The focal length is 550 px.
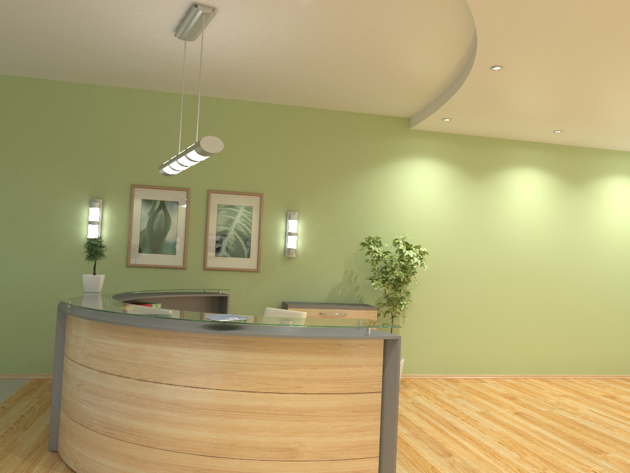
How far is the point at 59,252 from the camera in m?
6.41

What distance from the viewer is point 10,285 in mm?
6290

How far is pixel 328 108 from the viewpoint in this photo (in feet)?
23.4

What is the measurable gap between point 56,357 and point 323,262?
12.1 feet

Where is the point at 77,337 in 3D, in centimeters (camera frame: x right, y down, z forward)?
(-166, 70, 380)

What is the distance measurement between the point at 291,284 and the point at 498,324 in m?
2.97

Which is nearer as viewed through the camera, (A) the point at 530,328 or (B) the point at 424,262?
(B) the point at 424,262

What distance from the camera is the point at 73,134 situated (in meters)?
6.49

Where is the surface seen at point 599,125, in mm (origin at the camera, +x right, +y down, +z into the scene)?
(3549, -1377, 6805)

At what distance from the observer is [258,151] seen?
6950 mm

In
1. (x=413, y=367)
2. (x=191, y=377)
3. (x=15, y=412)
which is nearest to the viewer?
(x=191, y=377)

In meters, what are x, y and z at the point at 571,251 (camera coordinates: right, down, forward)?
(3.70, 0.22, 7.87)

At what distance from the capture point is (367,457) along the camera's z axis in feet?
10.8

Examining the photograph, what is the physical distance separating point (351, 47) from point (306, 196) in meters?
2.38

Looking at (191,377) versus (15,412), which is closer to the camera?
(191,377)

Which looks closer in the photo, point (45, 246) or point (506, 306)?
point (45, 246)

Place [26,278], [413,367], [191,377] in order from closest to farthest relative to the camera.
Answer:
[191,377]
[26,278]
[413,367]

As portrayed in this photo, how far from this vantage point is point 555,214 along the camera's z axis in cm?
784

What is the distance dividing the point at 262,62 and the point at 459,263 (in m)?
3.83

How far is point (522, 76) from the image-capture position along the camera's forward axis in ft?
17.1

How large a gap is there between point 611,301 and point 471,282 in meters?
2.26

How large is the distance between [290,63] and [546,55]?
7.89 ft

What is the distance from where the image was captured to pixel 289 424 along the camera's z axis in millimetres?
3186
